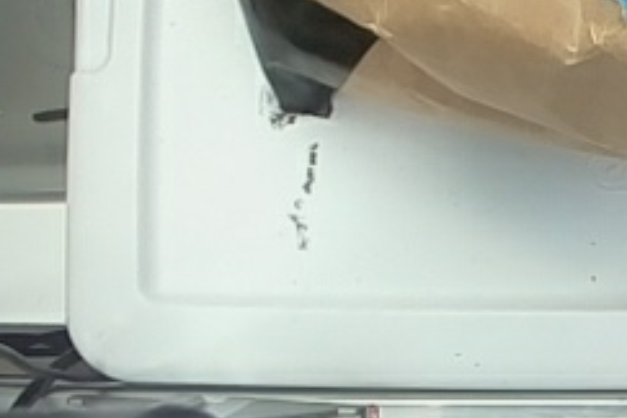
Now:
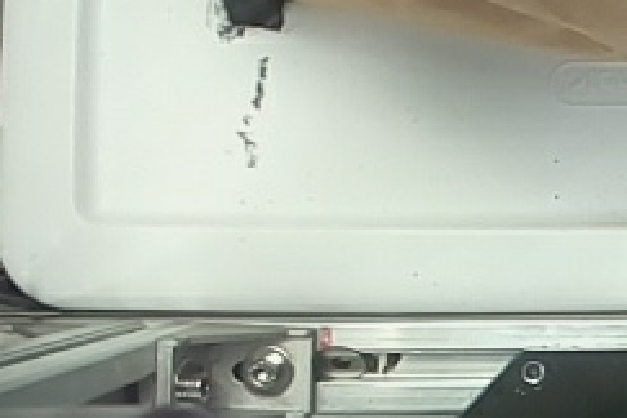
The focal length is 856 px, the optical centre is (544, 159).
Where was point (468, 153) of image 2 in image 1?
[508, 236]
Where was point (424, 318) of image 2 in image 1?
[467, 396]
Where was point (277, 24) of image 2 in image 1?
[326, 112]
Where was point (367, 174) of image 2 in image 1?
[412, 256]
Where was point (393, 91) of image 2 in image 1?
[436, 176]
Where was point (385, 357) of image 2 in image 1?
out of view
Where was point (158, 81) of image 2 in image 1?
[215, 166]
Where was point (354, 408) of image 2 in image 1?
out of view
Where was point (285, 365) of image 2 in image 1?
out of view
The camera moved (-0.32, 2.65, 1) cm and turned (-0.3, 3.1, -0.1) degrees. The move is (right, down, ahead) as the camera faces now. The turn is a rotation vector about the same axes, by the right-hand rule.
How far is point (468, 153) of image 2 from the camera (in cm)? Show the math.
In image 1: (508, 236)
Lens distortion: small
Corrected for the turn = (508, 236) rotated by (0.3, -3.1, 0.1) degrees = (461, 232)
Disparity in y = 232 - 153 = 79 px
Pixels from centre = 232 - 159 = 73 px
Depth = (focal length * move down - pixels from centre * move ahead) / disparity = (856 * 2.65 - 73 * 1) / 79 = (2268.4 - 73) / 79 = 2195.4 / 79 = 27.8 cm
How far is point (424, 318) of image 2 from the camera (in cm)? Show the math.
In image 1: (467, 396)
Lens distortion: small
Corrected for the turn = (467, 396) rotated by (0.3, -3.1, 0.1) degrees = (420, 392)
Disparity in y = 392 - 318 = 74 px
Pixels from centre = 392 - 159 = 233 px
Depth = (focal length * move down - pixels from centre * move ahead) / disparity = (856 * 2.65 - 233 * 1) / 74 = (2268.4 - 233) / 74 = 2035.4 / 74 = 27.5 cm
